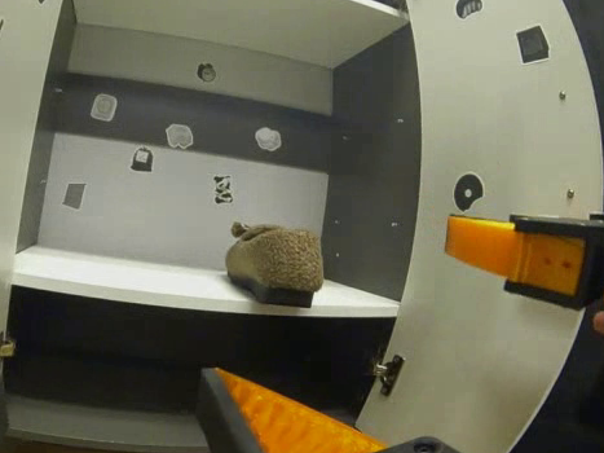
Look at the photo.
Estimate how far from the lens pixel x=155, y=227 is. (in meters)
0.750 meters.
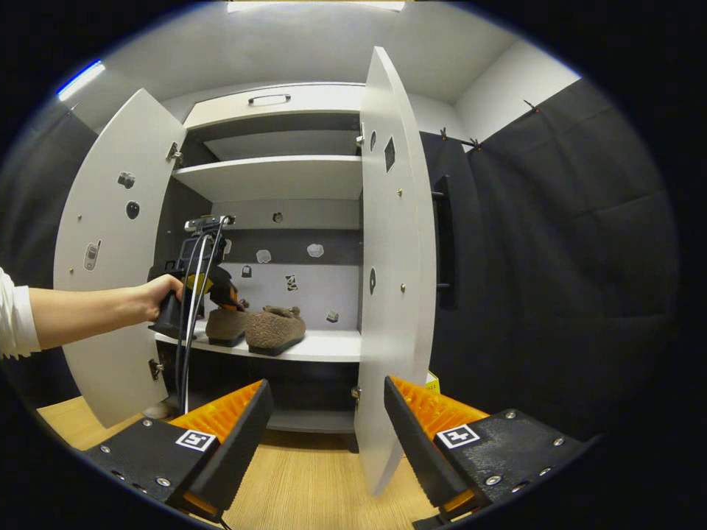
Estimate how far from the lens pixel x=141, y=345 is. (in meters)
0.314 meters.
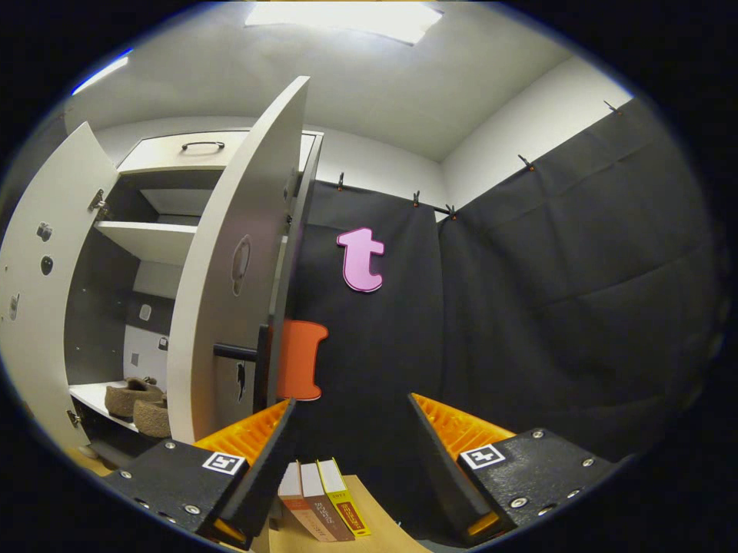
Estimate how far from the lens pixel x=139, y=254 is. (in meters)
0.468 meters.
